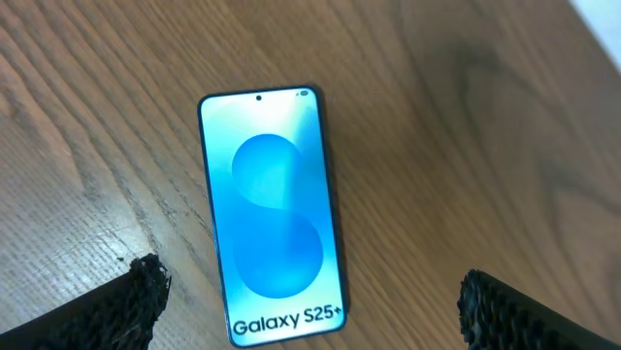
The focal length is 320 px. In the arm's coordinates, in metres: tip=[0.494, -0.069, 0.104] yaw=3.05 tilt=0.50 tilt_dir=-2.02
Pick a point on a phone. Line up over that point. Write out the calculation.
Phone: pixel (262, 130)
Spot straight below the gripper: (279, 230)
Offset right in the image ≈ -0.012 m
Offset up in the image ≈ 0.063 m
Image right, in the arm's axes = (cos(yaw), sin(yaw)) = (cos(3.05), sin(3.05)) = (-0.996, 0.091)
Image up, in the arm's axes = (-sin(yaw), cos(yaw)) = (-0.091, -0.996)
Move = offset right × image right + offset up × image up = -0.012 × (-0.996, 0.091) + 0.063 × (-0.091, -0.996) = (0.006, -0.064) m
Goal = tip + move = (0.494, -0.069) + (0.006, -0.064) = (0.500, -0.133) m
Distance to move = √(0.006² + (-0.064)²) = 0.064 m
Lined up already (within 0.02 m)? 0.064 ≥ 0.02, so no
